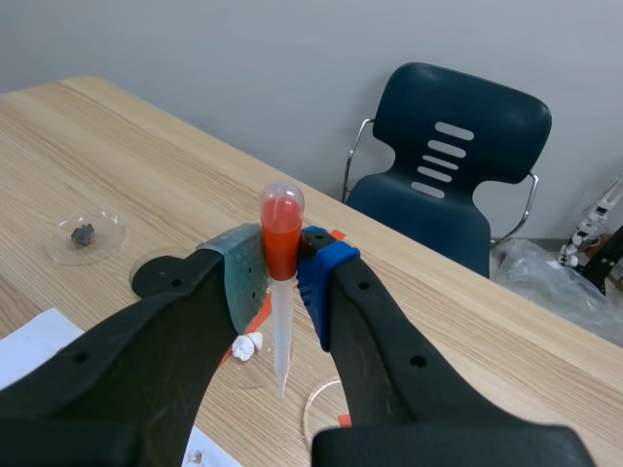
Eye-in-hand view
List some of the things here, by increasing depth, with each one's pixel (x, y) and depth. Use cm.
1. white paper sheet: [29, 346]; 36.5 cm
2. clear petri dish: [326, 407]; 37.3 cm
3. clear petri dish: [258, 372]; 38.8 cm
4. white crumpled ball: [243, 347]; 39.0 cm
5. black round disc: [154, 270]; 45.5 cm
6. clear petri dish: [153, 266]; 46.0 cm
7. clear petri dish: [80, 238]; 46.0 cm
8. dark blue chair: [450, 132]; 106.2 cm
9. clear plastic bag: [526, 269]; 152.5 cm

